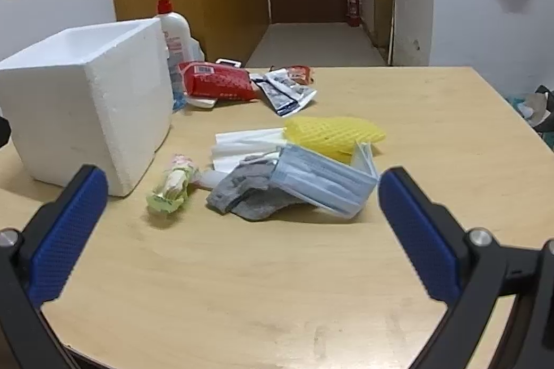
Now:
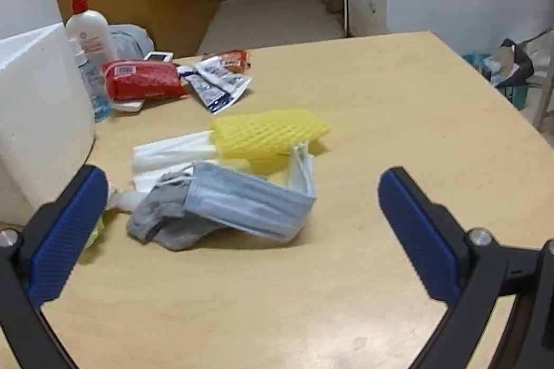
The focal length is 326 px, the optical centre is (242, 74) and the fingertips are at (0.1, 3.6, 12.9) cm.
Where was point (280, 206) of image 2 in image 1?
[350, 186]
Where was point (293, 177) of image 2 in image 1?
[356, 169]
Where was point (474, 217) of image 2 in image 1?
[495, 221]
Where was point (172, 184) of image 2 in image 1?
[258, 162]
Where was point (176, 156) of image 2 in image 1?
[254, 145]
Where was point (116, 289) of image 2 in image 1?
[196, 250]
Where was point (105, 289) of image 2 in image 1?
[185, 250]
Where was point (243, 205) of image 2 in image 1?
[319, 182]
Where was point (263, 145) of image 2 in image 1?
[333, 141]
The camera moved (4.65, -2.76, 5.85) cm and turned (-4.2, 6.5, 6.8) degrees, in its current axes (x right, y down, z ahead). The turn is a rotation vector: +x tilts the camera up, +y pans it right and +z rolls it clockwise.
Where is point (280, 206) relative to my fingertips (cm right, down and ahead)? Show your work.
Match in image 1: (350, 186)
Lens distortion: large, but it has little effect on this depth
Without the rotation = (350, 186) rotated by (4.2, -6.5, -6.8) degrees = (319, 146)
Parallax in y = 146 - 206 = -60 px
Pixels from centre = 146 - 74 = 72 px
Depth = (focal length * move down - pixels from centre * move ahead) / parallax = (326 * (-2.76) - 72 * 5.85) / (-60) = (-899.76 - 421.2) / (-60) = -1320.96 / (-60) = 22.0 cm
Right of the camera ~ 2.8 cm
Down from the camera ~ 9.5 cm
From the fingertips = (right, down, depth) - fingertips = (2.8, 9.5, 22.0) - (0.1, 3.6, 12.9) = (2.7, 5.9, 9.1) cm
Is that point where the fingertips would close? no
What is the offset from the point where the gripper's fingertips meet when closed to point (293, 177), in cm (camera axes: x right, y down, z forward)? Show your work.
Match in image 1: (356, 169)
Lens distortion: large, but it has little effect on this depth
Without the rotation = (356, 169) rotated by (4.2, -6.5, -6.8) degrees = (323, 130)
Parallax in y = 130 - 177 = -47 px
Pixels from centre = 130 - 74 = 56 px
Depth = (focal length * move down - pixels from centre * move ahead) / parallax = (326 * (-2.76) - 56 * 5.85) / (-47) = (-899.76 - 327.6) / (-47) = -1227.36 / (-47) = 26.1 cm
Right of the camera ~ 4.3 cm
Down from the camera ~ 8.7 cm
From the fingertips = (right, down, depth) - fingertips = (4.3, 8.7, 26.1) - (0.1, 3.6, 12.9) = (4.2, 5.1, 13.2) cm
Is that point where the fingertips would close? no
